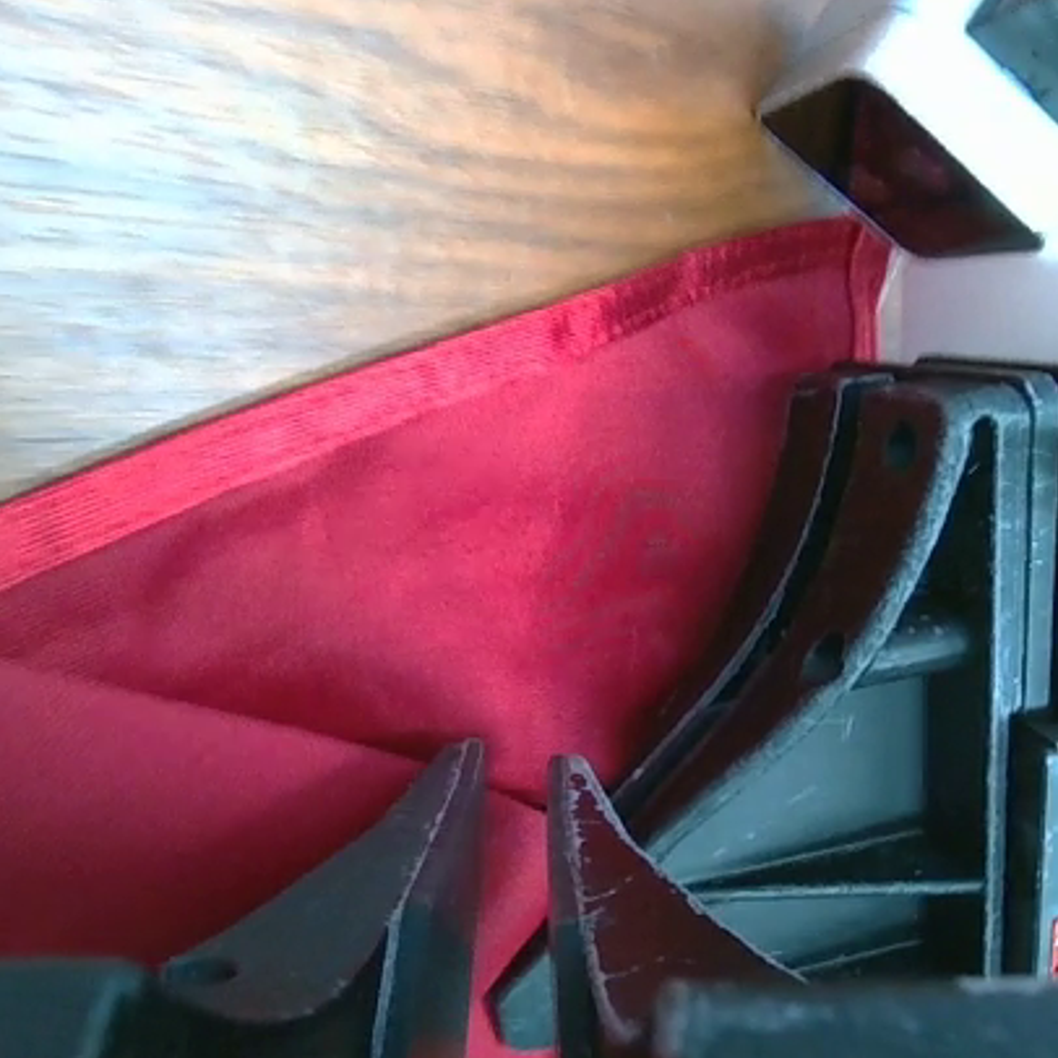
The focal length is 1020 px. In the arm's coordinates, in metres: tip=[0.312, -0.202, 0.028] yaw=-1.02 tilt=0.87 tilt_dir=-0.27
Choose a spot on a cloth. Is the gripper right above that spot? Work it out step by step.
Cloth: pixel (102, 707)
Going straight down, the gripper lands at: (460, 749)
Error right in the image ≈ -0.052 m
Error up in the image ≈ 0.022 m
Image right, in the arm's axes = (cos(yaw), sin(yaw)) = (cos(-1.02), sin(-1.02)) = (0.523, -0.852)
Image up, in the arm's axes = (-sin(yaw), cos(yaw)) = (0.852, 0.523)
Move = error right × image right + error up × image up = -0.052 × (0.523, -0.852) + 0.022 × (0.852, 0.523) = (-0.008, 0.056) m
Goal = tip + move = (0.312, -0.202) + (-0.008, 0.056) = (0.304, -0.146) m
Length of the move = √((-0.008)² + 0.056²) = 0.057 m
Lined up (within 0.02 m)? 0.057 ≥ 0.02, so no
